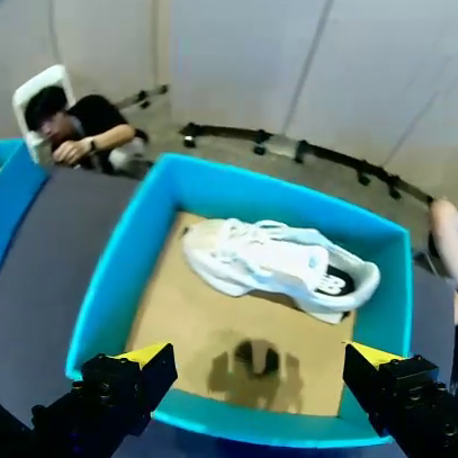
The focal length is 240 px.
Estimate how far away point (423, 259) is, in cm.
147.3
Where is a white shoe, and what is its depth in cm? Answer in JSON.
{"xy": [241, 258], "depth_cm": 29.7}
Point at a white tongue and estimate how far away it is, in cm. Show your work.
Location: (288, 259)
Edges: (261, 245), (325, 272)
Span in the image = sqrt((325 - 261)^2 + (272 - 245)^2) = 69 px
Physical span ≈ 9.2 cm
Distance from the camera = focal length * physical span / span in the image = 240 * 9.2 / 69 = 32.0 cm
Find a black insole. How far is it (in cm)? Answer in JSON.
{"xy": [339, 284], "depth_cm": 35.3}
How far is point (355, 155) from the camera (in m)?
1.580
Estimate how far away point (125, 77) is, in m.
1.305
